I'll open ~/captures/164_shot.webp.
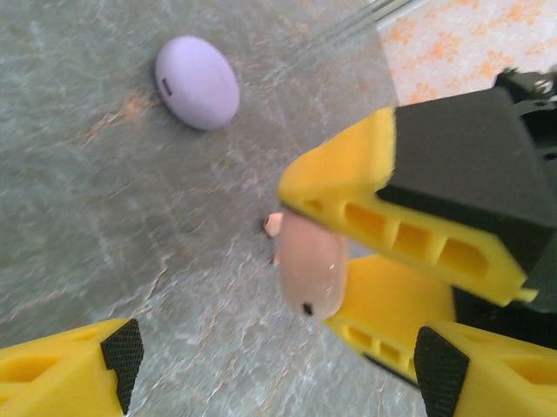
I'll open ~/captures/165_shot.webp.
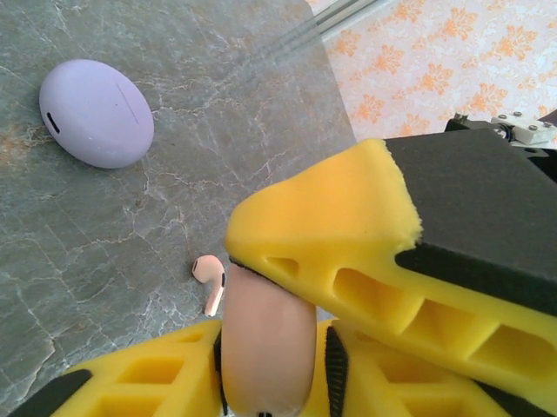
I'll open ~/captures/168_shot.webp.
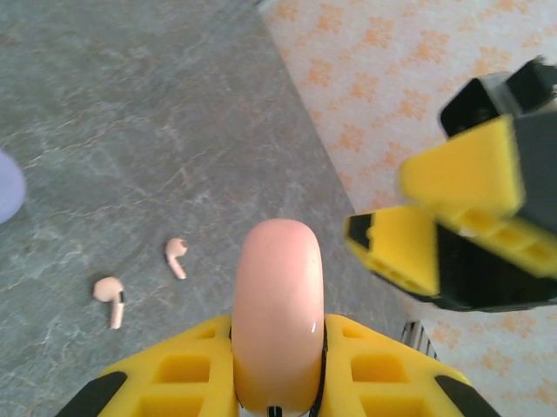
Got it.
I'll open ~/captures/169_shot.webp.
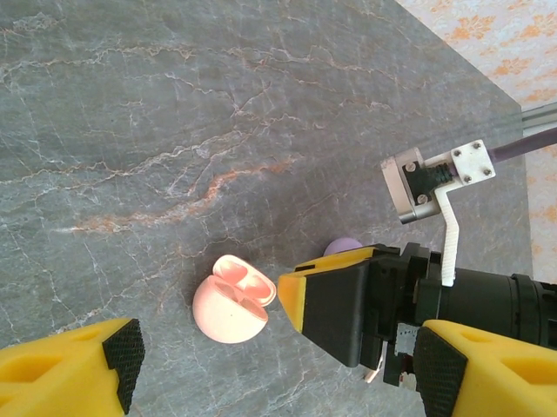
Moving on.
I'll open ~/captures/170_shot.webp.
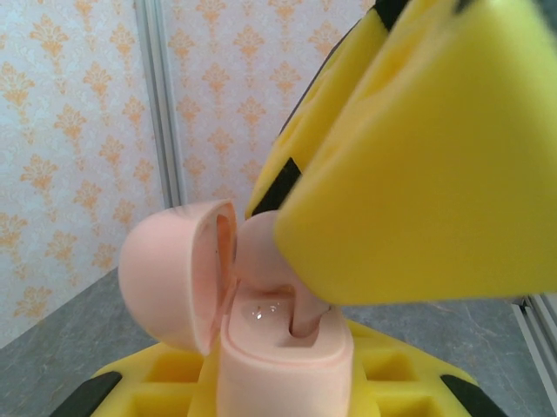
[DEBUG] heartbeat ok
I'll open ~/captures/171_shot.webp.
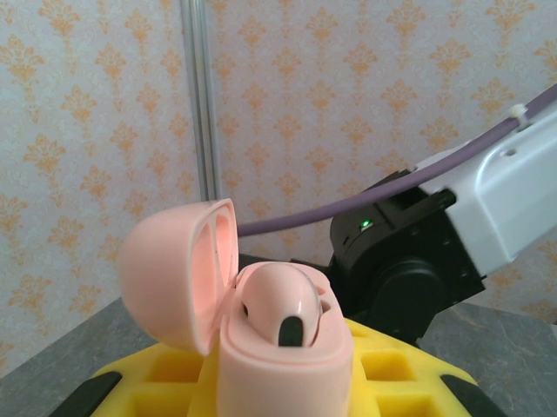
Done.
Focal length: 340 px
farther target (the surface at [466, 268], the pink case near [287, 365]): The surface at [466, 268].
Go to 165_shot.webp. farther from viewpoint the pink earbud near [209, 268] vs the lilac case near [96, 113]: The pink earbud.
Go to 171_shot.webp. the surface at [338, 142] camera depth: 66.7 cm.
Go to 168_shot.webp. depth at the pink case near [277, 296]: 6.8 cm.
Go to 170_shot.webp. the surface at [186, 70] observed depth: 67.8 cm.
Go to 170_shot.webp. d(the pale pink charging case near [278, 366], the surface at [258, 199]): 3.6 cm.
